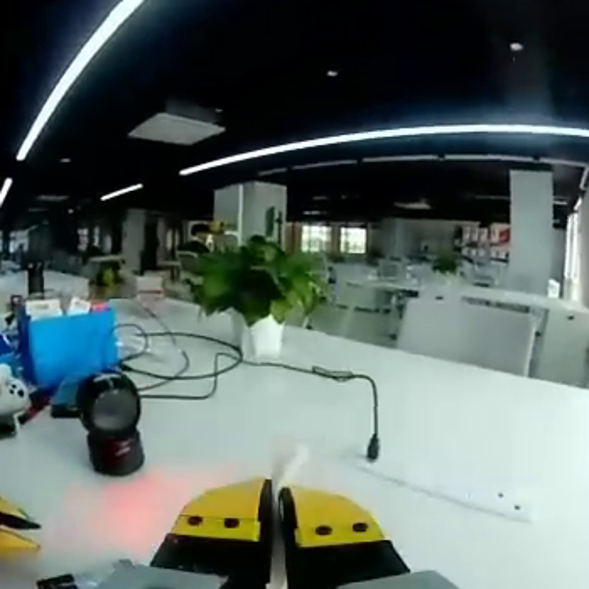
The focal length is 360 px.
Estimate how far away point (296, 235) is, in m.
5.372
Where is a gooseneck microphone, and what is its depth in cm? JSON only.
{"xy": [373, 446], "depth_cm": 47.5}
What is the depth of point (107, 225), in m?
5.240
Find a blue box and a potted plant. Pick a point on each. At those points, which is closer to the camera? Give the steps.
Blue box: at (68, 346), depth ≈ 65.2 cm
Potted plant: at (257, 284), depth ≈ 87.7 cm
Comparison: 65.2 < 87.7
Answer: blue box
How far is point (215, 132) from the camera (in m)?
3.884
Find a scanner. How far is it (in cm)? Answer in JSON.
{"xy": [108, 427], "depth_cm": 39.1}
